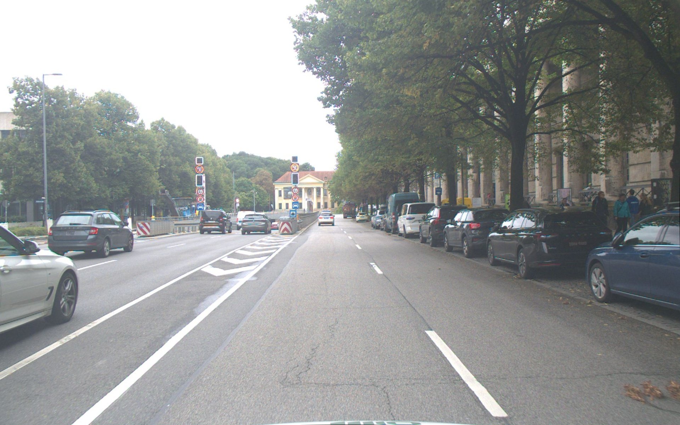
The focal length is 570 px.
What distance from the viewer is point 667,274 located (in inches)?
296

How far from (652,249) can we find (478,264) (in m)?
8.66

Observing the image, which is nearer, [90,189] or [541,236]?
[541,236]

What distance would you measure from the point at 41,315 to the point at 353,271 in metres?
8.69

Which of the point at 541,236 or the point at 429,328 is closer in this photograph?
the point at 429,328

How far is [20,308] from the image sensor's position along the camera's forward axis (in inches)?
254

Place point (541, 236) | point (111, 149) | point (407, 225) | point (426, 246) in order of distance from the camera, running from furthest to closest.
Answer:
point (111, 149), point (407, 225), point (426, 246), point (541, 236)

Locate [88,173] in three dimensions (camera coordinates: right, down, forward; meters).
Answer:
(-31.77, -4.26, 70.76)

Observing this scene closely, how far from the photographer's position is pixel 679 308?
7336 mm

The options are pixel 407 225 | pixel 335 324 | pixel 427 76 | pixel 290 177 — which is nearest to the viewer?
pixel 335 324

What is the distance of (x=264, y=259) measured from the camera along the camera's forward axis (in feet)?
60.1

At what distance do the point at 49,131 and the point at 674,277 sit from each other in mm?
67698

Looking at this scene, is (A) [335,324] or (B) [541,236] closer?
(A) [335,324]

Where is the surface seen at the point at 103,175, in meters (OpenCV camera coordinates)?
(-31.31, -4.14, 73.85)

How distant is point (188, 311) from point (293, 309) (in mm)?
1582

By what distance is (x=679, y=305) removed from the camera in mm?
7318

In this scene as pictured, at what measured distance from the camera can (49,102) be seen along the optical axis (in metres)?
64.8

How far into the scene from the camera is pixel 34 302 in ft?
22.3

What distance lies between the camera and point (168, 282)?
12.5 m

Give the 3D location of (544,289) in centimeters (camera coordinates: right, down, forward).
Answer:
(386, 150, 1113)

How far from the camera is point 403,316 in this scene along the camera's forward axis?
8295mm

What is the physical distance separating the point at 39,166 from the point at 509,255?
60.5 m

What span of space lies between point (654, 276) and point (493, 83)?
16370 millimetres
